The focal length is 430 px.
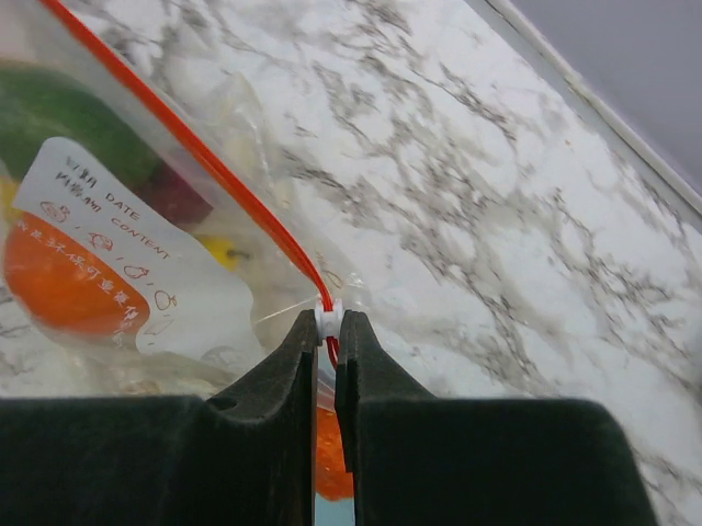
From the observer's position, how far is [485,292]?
1.238ft

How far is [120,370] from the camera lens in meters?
0.306

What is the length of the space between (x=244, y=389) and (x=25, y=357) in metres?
0.327

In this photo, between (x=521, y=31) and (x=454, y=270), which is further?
(x=521, y=31)

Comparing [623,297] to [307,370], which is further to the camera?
[623,297]

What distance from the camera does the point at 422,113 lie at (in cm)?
39.8

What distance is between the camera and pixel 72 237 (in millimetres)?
177

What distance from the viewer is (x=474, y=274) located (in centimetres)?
37.9

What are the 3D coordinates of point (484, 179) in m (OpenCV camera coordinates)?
(0.120, -0.079, 0.396)

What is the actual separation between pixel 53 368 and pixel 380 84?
1.170 ft

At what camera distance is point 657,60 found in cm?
37.8

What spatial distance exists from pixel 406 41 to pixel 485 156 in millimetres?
134

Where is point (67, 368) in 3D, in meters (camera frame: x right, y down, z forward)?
(-0.214, 0.078, 0.320)

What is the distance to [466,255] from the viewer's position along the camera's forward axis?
381 mm

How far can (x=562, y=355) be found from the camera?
37.8 cm

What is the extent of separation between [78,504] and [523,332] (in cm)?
38.8

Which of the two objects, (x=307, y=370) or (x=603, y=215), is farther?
(x=603, y=215)
